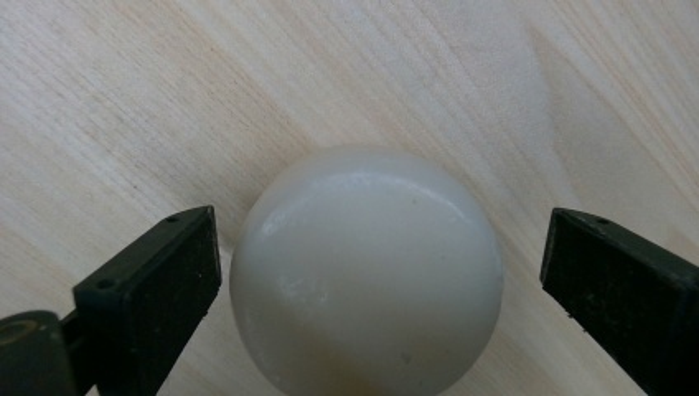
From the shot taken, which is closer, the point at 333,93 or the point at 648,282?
the point at 648,282

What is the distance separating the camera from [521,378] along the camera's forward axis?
0.13 metres

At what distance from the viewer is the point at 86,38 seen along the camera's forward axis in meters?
0.10

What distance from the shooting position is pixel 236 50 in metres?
0.10

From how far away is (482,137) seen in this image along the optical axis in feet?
0.36

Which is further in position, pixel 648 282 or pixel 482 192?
pixel 482 192

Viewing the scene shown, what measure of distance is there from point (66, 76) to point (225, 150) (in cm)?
4.6

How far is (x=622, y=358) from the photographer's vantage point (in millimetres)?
68

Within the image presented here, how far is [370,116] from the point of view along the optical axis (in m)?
0.11

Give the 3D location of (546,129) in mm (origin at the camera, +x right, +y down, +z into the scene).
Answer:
(62, -21, 112)

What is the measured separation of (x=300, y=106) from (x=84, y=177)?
0.07 meters

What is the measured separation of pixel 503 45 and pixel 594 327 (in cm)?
7.9

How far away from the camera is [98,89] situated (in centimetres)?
9.9

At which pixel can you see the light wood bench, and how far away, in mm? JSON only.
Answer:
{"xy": [347, 75], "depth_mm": 104}

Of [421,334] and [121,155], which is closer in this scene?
[421,334]

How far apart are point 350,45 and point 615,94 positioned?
8.5 centimetres

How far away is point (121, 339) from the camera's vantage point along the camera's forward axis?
0.06 m

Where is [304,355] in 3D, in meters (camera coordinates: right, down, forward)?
(-0.010, 0.036, 0.081)
